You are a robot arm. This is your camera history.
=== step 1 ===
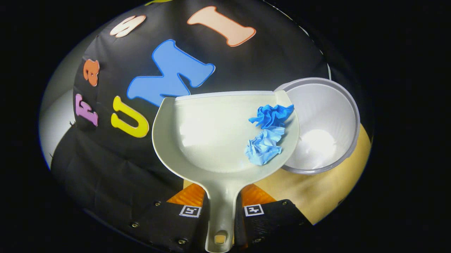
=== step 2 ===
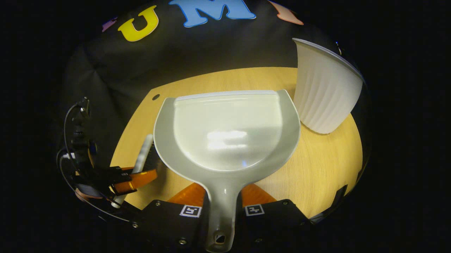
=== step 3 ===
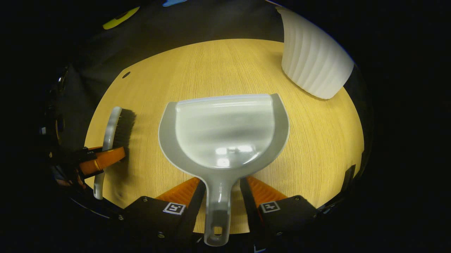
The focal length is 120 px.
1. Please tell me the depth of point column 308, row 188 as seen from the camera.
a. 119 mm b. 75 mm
a
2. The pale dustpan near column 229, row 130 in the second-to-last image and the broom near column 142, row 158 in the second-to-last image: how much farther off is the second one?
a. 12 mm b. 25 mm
b
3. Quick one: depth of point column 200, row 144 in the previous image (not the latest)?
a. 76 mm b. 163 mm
b
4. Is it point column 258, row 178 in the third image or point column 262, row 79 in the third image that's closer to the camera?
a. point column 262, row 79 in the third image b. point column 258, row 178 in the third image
b
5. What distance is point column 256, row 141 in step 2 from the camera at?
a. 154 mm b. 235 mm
a
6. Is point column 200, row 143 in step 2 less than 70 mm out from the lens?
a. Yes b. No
b
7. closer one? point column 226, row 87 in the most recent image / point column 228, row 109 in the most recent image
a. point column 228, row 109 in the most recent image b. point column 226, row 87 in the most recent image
a
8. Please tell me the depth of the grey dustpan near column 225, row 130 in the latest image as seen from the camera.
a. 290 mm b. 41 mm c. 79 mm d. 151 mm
d
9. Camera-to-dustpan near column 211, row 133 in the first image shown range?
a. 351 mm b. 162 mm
b
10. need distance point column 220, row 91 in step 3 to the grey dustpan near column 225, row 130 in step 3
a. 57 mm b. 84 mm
b
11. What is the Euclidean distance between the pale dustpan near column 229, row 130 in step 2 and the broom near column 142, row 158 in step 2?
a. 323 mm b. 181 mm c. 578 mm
b
